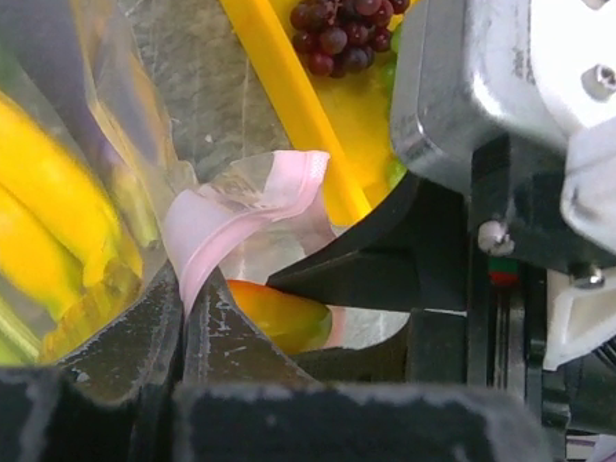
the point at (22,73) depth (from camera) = 0.332 m
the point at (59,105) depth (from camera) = 0.322 m
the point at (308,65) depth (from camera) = 0.461 m
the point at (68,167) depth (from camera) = 0.281 m
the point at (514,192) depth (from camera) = 0.102 m
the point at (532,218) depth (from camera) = 0.104 m
